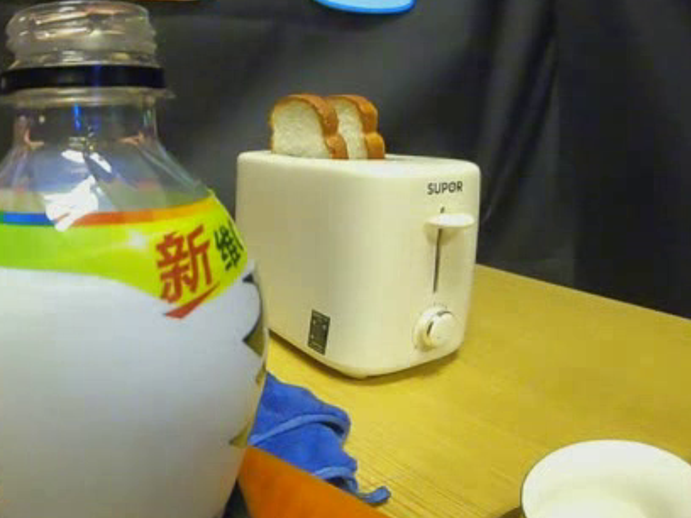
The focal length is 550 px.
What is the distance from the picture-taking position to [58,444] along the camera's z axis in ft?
0.226

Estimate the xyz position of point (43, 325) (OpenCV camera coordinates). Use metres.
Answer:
(-0.039, 0.011, 0.064)

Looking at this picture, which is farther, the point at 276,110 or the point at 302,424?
the point at 276,110

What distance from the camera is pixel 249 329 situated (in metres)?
0.087

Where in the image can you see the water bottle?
(92, 378)

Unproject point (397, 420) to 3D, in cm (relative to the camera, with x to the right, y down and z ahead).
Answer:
(4.3, 12.3, 36.1)

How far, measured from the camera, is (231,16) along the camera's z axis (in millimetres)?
614

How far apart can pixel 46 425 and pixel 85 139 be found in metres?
0.051

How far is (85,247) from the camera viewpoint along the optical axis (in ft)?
0.223

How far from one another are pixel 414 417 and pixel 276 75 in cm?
52.2

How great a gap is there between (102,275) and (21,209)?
18 millimetres

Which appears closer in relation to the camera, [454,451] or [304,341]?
[454,451]

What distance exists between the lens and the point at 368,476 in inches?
11.43

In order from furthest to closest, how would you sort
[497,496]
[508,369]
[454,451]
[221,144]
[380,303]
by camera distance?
[221,144], [508,369], [380,303], [454,451], [497,496]

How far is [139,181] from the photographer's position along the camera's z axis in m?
0.077

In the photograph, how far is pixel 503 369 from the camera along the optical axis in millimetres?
458

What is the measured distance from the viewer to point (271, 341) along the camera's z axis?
1.624ft

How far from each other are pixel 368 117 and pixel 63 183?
395 millimetres
